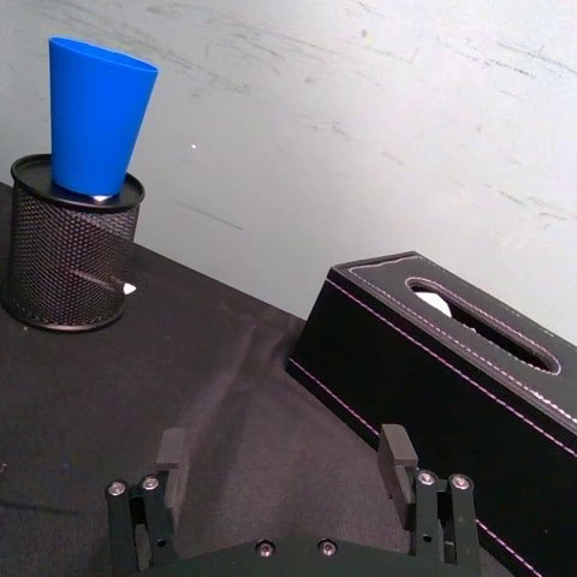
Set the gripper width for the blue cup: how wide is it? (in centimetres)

5.1 centimeters

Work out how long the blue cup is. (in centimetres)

9.2 centimeters

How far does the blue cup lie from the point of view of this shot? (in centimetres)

25.8 centimeters

